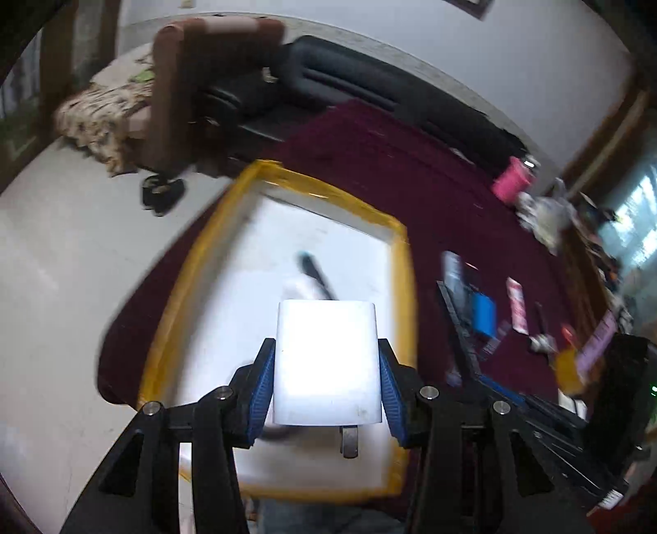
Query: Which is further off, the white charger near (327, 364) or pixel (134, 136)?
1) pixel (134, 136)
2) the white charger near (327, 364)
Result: 1) pixel (134, 136)
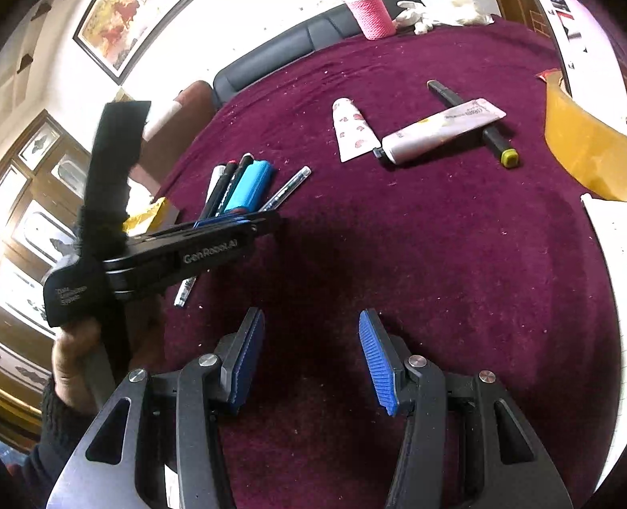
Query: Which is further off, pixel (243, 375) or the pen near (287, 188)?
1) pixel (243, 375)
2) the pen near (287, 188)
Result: 2) the pen near (287, 188)
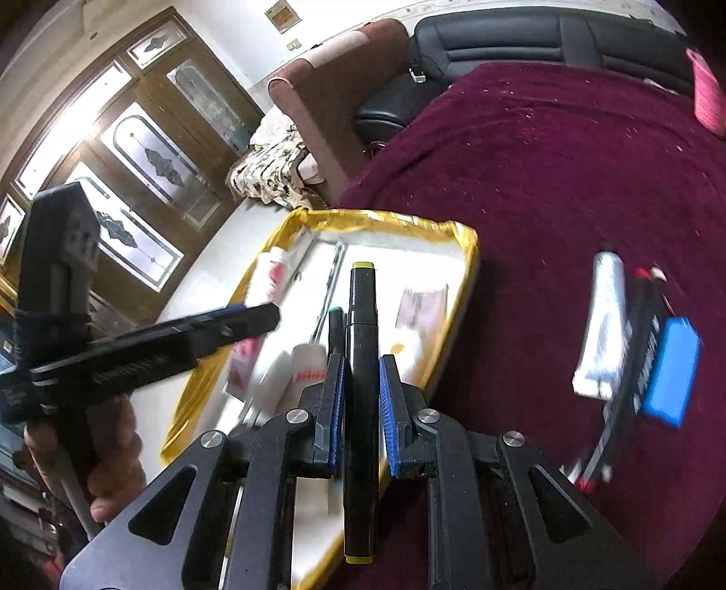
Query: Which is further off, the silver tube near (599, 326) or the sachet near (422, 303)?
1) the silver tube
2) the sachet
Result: 2) the sachet
